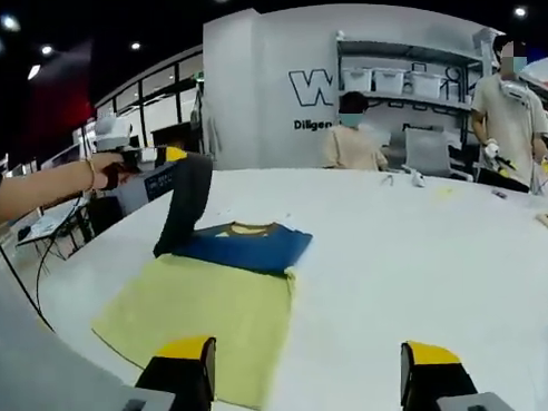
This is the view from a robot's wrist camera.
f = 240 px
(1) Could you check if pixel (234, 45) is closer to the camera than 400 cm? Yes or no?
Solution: yes
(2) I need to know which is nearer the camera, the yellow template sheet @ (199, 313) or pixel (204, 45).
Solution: the yellow template sheet @ (199, 313)
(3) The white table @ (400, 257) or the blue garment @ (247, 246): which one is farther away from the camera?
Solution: the blue garment
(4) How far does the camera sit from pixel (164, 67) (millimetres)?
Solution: 3499 mm
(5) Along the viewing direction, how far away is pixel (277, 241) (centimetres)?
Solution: 52.1 cm
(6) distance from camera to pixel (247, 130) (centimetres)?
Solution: 277.7 cm
